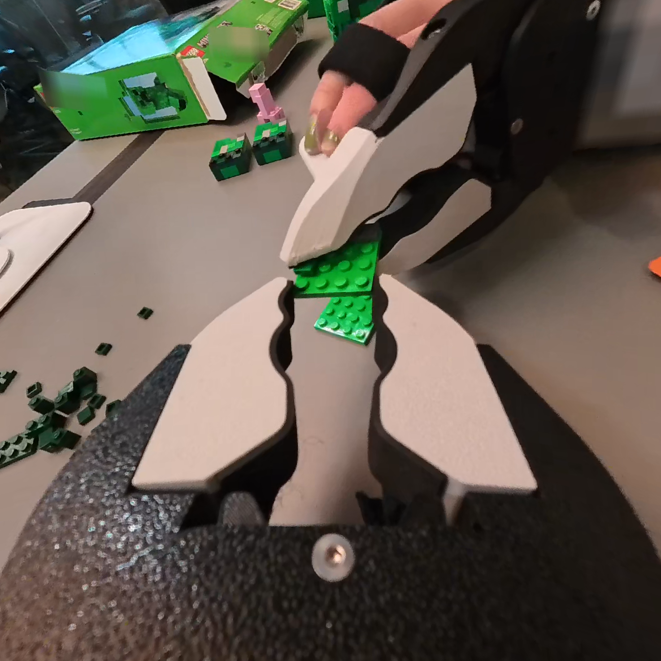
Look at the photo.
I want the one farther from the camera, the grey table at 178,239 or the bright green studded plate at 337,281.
grey table
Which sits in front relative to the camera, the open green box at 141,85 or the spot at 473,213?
spot at 473,213
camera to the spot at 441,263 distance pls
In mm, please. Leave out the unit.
207
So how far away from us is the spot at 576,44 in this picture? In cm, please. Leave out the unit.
12.7
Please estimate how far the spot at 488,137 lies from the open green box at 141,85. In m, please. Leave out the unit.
0.444
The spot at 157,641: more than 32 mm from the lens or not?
Yes
